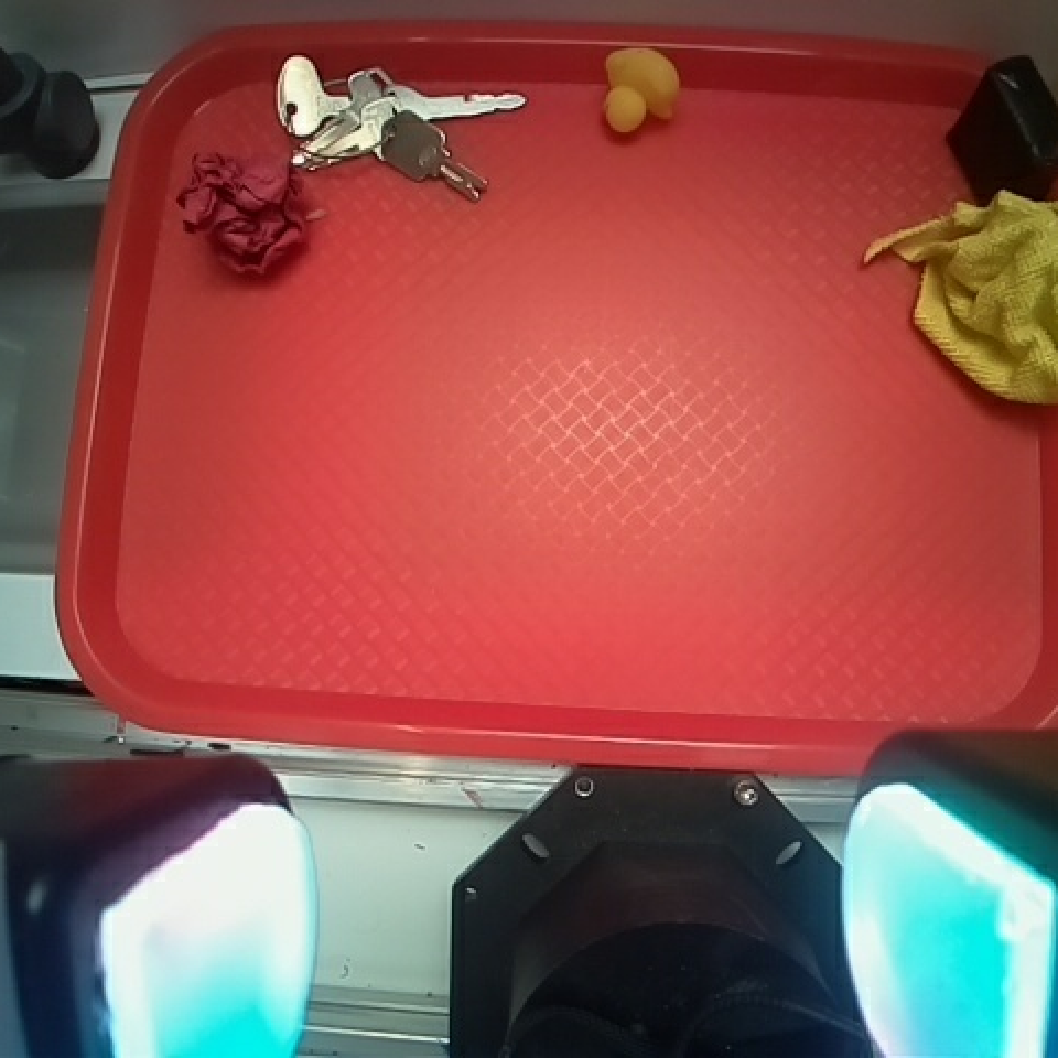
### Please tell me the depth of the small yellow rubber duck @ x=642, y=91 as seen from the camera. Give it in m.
~0.300 meters

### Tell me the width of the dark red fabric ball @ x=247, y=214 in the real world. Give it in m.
~0.057 meters

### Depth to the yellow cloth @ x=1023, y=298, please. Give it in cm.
~25.8 centimeters

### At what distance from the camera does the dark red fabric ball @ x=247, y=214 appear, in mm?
~296 millimeters

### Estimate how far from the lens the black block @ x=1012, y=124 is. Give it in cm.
~26.9 centimeters

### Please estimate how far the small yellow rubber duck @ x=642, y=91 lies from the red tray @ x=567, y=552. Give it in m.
~0.197 meters

